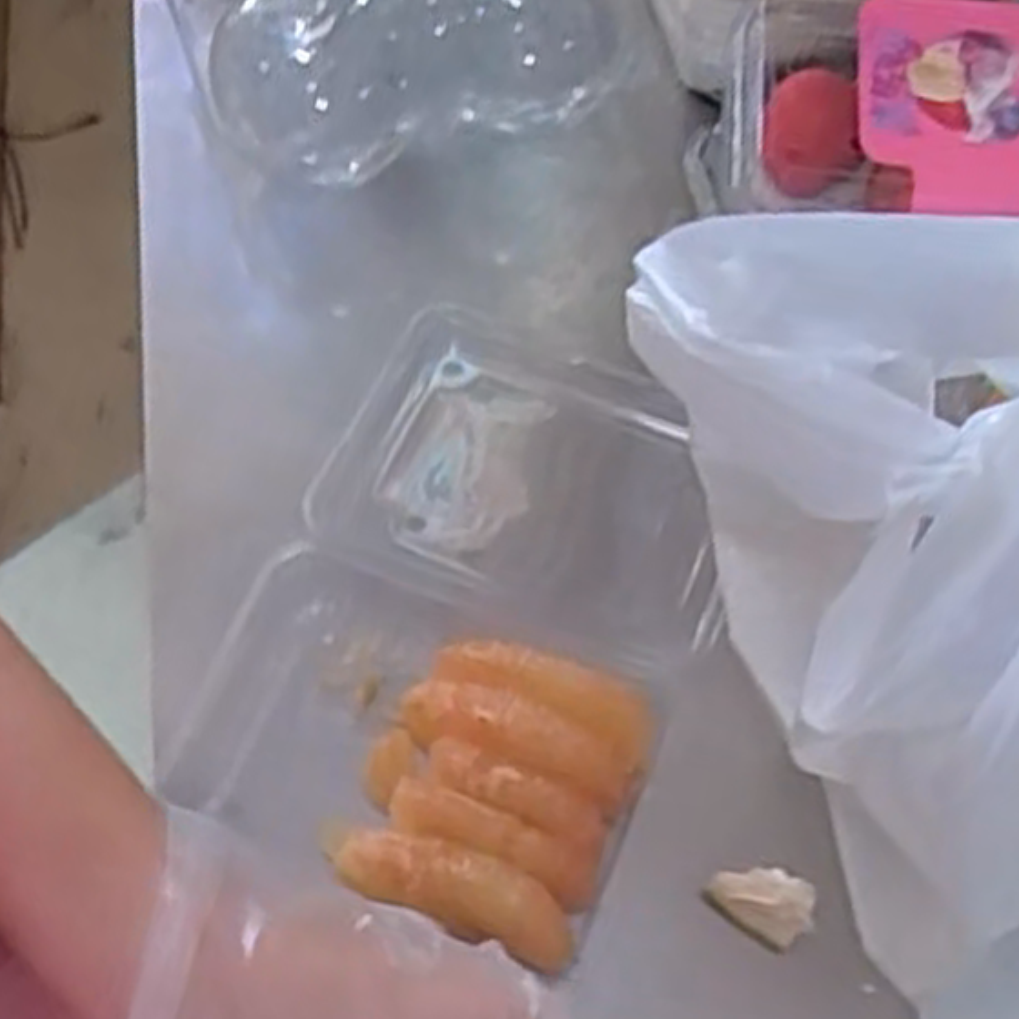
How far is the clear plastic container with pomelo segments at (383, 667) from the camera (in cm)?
56.0
